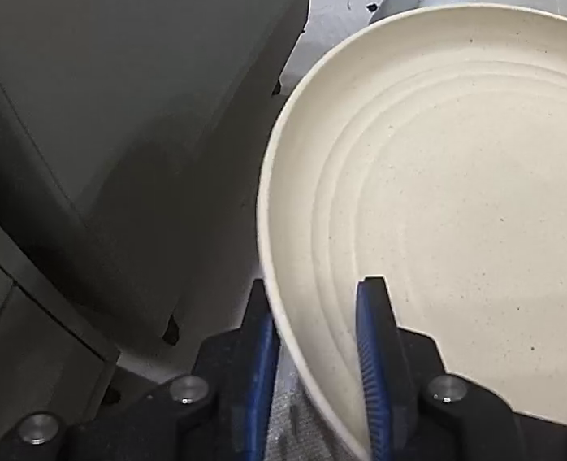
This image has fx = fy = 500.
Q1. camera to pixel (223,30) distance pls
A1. Approx. 13.1 in

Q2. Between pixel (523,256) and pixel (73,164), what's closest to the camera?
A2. Pixel (523,256)

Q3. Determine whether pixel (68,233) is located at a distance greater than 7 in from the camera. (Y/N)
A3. Y

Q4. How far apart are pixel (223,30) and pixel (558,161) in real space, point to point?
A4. Approx. 10.0 in

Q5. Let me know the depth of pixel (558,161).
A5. Approx. 6.2 in

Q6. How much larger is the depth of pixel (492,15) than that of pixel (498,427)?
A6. Approx. 4.0 in

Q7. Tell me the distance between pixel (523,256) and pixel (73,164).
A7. Approx. 7.3 in

